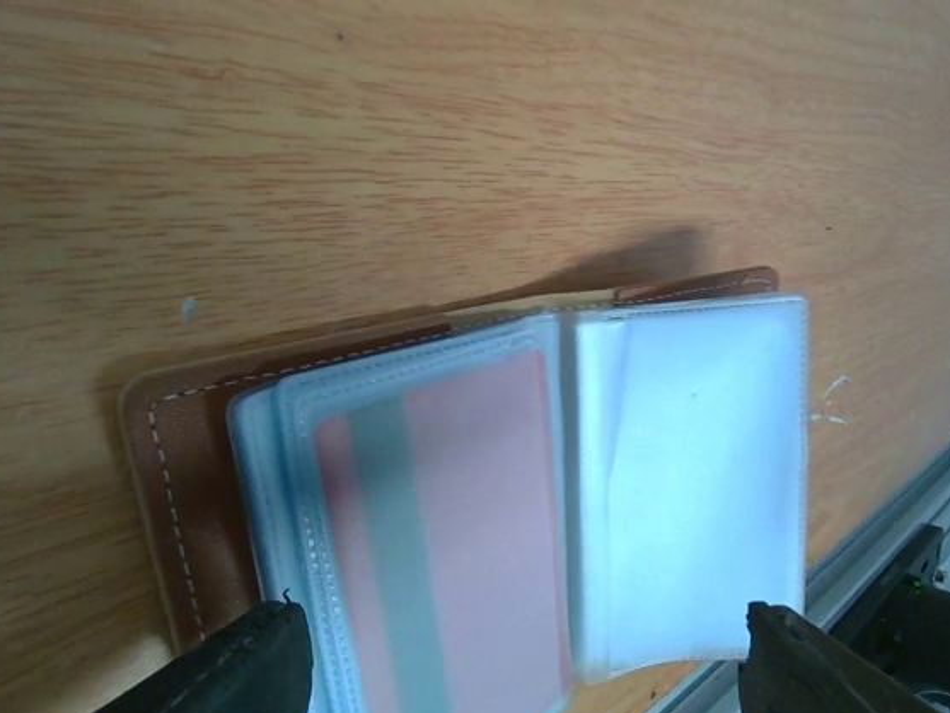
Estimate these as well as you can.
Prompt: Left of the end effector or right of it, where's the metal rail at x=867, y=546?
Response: right

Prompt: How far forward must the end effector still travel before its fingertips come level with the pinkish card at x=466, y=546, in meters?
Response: 0.032m

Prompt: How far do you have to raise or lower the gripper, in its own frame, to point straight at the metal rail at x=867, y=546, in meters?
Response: 0.163m down

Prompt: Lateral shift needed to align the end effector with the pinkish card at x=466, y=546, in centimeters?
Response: 1.1cm left

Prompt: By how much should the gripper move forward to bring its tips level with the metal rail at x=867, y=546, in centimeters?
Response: 23.3cm

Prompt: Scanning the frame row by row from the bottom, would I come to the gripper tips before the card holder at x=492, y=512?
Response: yes

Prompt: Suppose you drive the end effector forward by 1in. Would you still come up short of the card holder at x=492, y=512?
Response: yes

